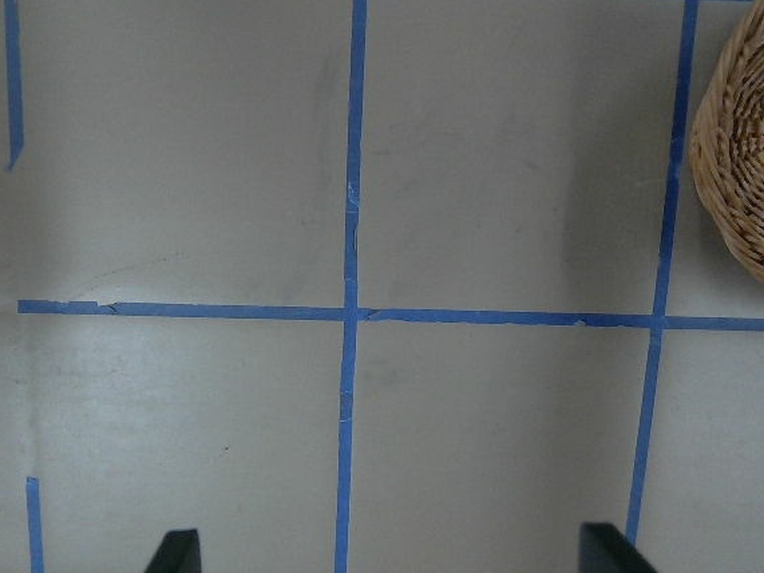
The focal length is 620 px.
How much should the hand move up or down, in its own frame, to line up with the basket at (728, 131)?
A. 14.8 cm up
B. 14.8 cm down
A.
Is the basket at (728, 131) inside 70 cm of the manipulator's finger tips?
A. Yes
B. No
A.
